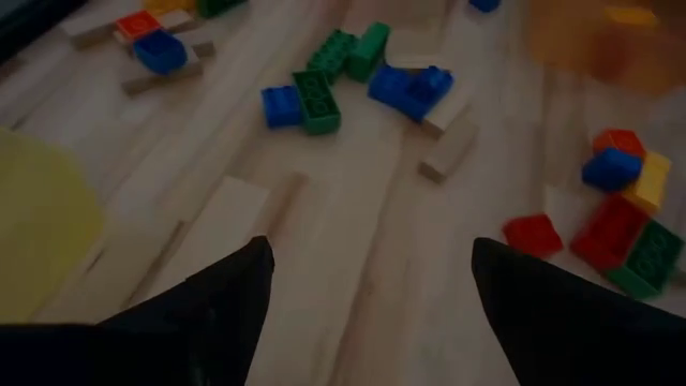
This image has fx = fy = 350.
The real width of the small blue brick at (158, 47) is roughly 0.04 metres.
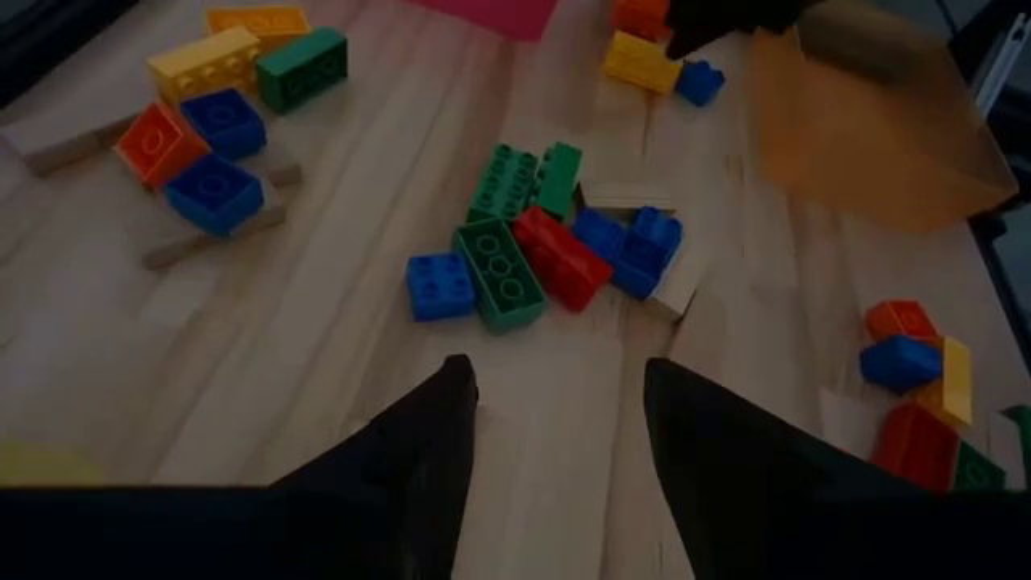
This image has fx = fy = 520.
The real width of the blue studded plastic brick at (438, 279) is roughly 0.03 metres.
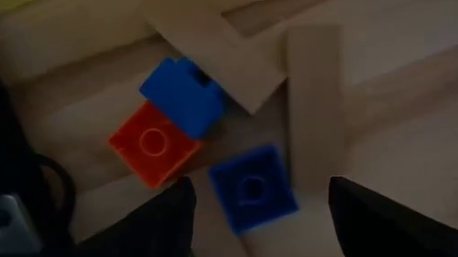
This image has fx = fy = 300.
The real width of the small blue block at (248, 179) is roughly 0.03 metres.
